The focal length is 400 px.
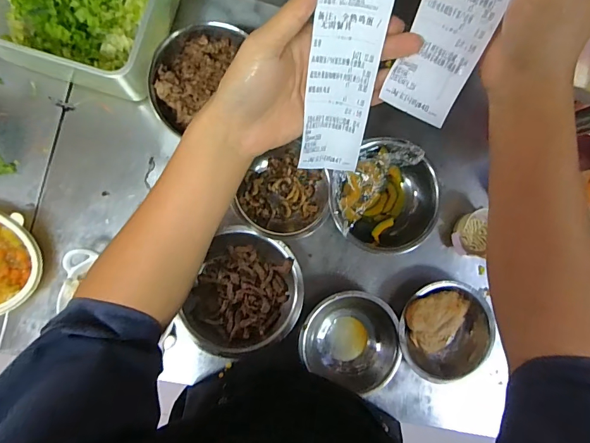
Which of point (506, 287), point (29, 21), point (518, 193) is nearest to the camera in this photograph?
point (518, 193)

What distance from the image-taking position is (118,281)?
34.6cm

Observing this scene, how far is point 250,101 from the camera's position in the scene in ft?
0.957

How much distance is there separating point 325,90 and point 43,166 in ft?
1.753

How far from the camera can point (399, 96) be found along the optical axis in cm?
30.4

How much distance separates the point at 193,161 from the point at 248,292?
1.206ft

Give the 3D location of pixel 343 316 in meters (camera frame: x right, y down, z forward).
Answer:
(0.083, 0.163, 0.679)

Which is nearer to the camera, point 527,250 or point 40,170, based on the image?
point 527,250

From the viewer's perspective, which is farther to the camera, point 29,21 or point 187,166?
point 29,21

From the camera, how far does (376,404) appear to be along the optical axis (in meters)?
0.680

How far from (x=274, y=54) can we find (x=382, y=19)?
0.266 feet

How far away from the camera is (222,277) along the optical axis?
65.1 cm

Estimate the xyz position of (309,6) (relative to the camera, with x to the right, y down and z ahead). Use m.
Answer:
(0.010, -0.148, 0.274)

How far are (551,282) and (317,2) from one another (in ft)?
0.870

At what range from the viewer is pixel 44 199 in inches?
25.61

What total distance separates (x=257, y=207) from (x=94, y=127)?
290 mm

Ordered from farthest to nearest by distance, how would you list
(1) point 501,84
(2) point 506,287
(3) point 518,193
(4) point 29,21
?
(4) point 29,21, (2) point 506,287, (3) point 518,193, (1) point 501,84

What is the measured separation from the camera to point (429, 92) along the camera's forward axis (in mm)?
290

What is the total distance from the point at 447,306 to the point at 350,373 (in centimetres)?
19.5

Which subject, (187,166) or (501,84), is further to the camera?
(187,166)

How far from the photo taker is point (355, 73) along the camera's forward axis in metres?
0.311

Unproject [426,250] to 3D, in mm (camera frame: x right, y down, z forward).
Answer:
(240, 54, 712)

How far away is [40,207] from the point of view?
2.125 ft
